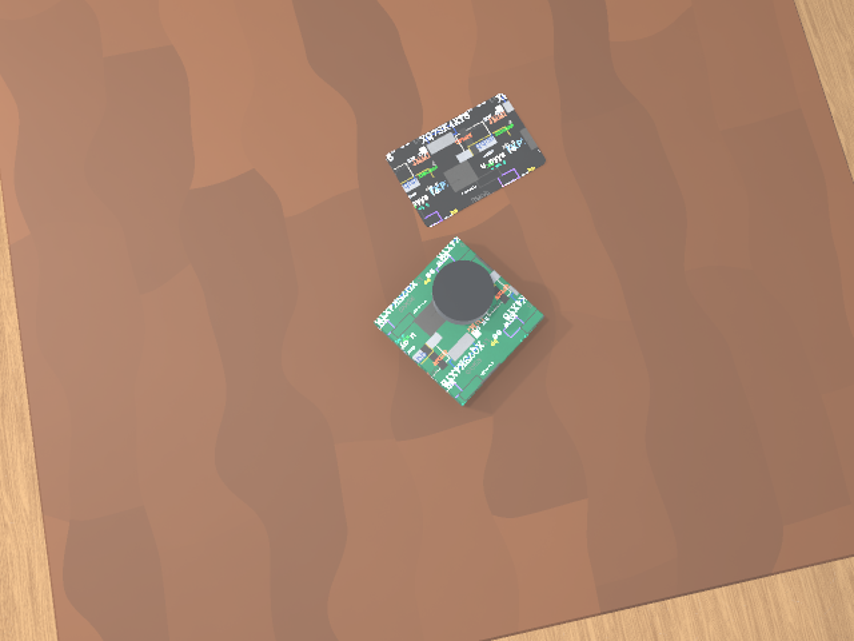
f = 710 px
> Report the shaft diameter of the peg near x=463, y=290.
0.035 m
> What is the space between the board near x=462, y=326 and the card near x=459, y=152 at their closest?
0.015 m
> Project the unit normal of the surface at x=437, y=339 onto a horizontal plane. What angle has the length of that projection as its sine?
0°
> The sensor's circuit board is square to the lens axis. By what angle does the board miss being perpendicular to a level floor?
81°
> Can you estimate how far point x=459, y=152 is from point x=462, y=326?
0.111 m
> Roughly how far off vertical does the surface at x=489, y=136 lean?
90°
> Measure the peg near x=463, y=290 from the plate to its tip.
0.014 m
